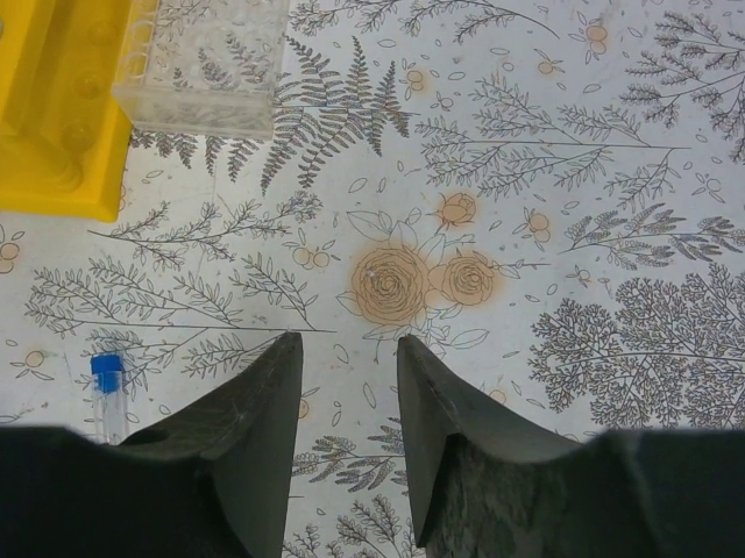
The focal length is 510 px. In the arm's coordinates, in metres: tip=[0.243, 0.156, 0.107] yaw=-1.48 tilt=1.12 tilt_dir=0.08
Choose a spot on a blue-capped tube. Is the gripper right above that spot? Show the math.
Blue-capped tube: pixel (107, 390)
Going straight down, the gripper lands at: (346, 372)
Gap right in the picture ≈ -0.112 m
Gap up in the picture ≈ -0.009 m
Picture right, in the arm's axes = (cos(yaw), sin(yaw)) = (cos(-1.48), sin(-1.48)) = (0.091, -0.996)
Picture up, in the arm's axes = (-sin(yaw), cos(yaw)) = (0.996, 0.091)
Move = gap right × picture right + gap up × picture up = -0.112 × (0.091, -0.996) + (-0.009) × (0.996, 0.091) = (-0.019, 0.111) m
Goal = tip + move = (0.243, 0.156) + (-0.019, 0.111) = (0.224, 0.267) m
Length of the move = √((-0.019)² + 0.111²) = 0.113 m
Lined up (within 0.02 m)? 0.113 ≥ 0.02, so no
